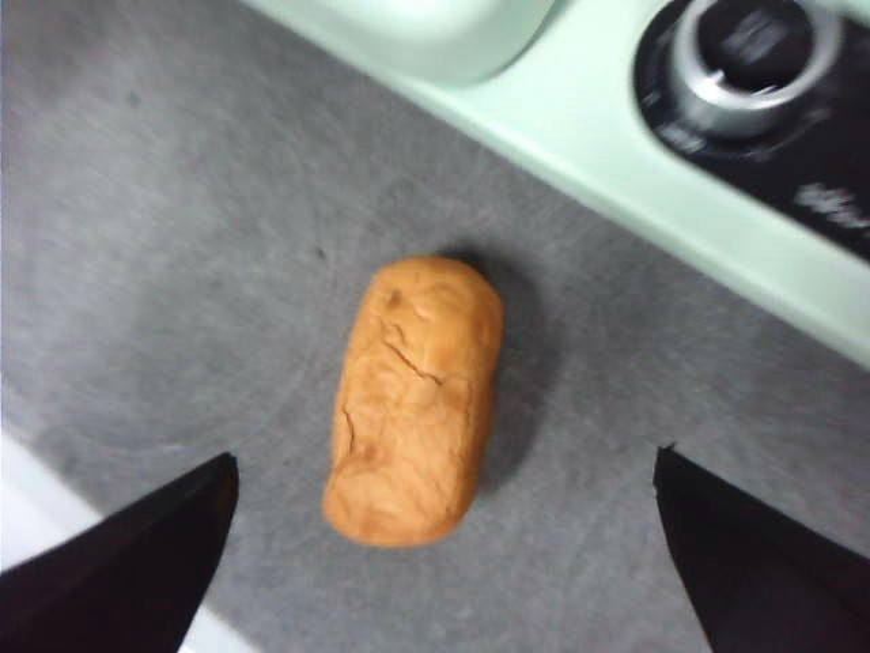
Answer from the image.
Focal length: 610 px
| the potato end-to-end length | 8.9 centimeters |
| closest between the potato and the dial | The dial |
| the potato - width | 4.8 centimeters |
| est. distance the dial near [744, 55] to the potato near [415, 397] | 11.8 centimeters |
